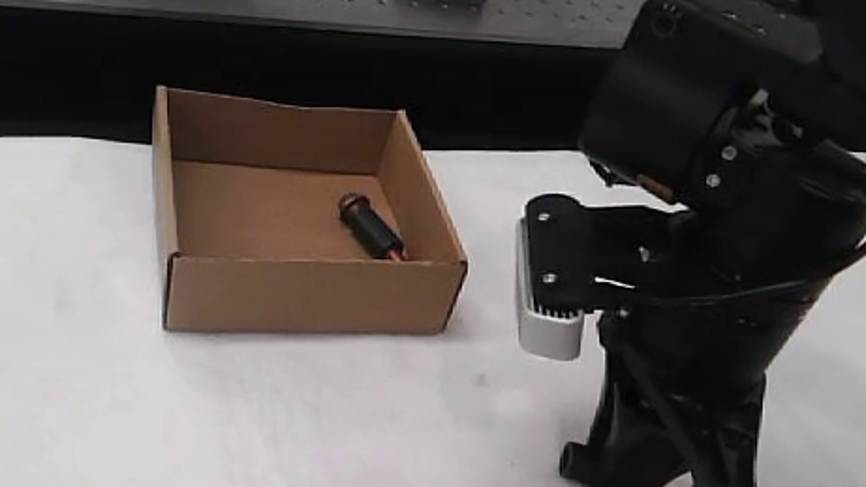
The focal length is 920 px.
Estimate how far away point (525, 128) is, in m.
0.745
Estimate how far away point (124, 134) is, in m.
0.606
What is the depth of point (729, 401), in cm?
36.6
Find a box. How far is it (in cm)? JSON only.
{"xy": [310, 296], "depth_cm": 46.4}
